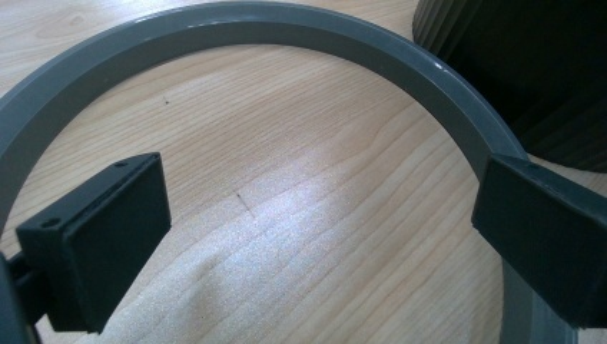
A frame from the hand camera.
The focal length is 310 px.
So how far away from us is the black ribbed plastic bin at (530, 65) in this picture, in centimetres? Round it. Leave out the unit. 15
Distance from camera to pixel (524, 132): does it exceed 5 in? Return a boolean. True
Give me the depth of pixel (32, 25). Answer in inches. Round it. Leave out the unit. 7
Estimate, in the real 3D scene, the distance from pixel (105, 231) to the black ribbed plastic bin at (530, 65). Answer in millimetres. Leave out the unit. 183
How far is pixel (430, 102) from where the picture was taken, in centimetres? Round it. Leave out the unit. 19
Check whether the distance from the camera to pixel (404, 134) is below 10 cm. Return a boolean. False
